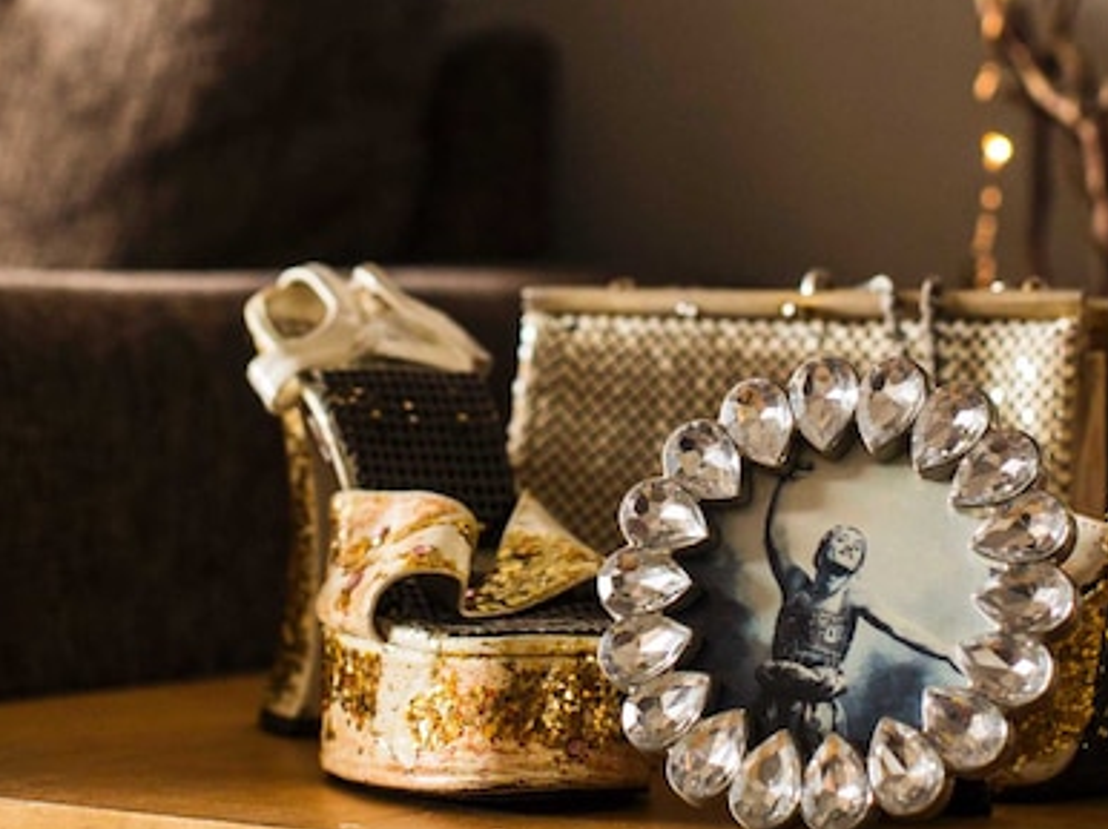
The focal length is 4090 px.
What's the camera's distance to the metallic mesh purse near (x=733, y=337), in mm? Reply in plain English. The metallic mesh purse near (x=733, y=337) has a depth from the camera of 1549 mm.
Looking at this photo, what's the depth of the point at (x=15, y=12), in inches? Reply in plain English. The z-distance from the camera to the point at (x=15, y=12) is 79.7 in.
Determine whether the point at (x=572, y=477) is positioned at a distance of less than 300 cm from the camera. Yes
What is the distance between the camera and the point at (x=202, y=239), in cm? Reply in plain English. Measured from the camera, the point at (x=202, y=239) is 193.8 cm away.
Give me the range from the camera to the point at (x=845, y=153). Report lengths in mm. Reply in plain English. The distance between the lens and the point at (x=845, y=153) is 2110 mm.
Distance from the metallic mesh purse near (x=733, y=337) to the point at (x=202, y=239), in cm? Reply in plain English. The segment joining the point at (x=202, y=239) and the metallic mesh purse near (x=733, y=337) has a length of 45.3 cm.
